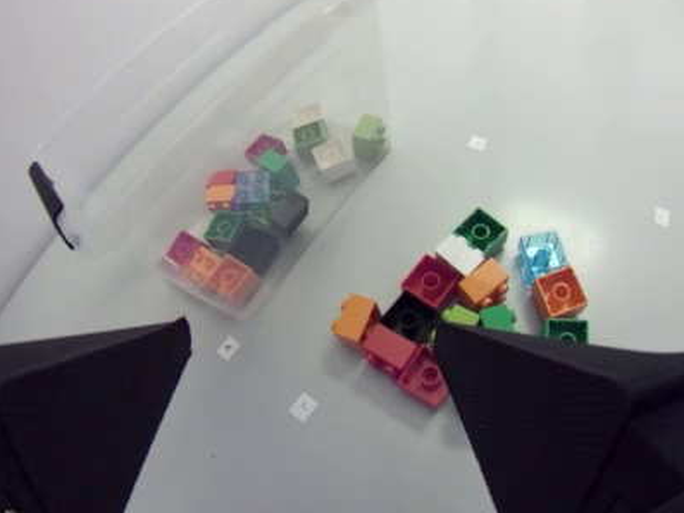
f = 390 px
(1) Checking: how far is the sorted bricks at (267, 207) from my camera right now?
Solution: 26.7 cm
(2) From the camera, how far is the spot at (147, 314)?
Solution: 34.9 cm
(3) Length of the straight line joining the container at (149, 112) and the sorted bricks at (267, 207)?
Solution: 15.9 cm
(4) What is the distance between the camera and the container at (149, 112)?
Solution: 30.5 cm
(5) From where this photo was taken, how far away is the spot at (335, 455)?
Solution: 24.7 cm
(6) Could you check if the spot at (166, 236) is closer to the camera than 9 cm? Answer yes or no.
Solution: No
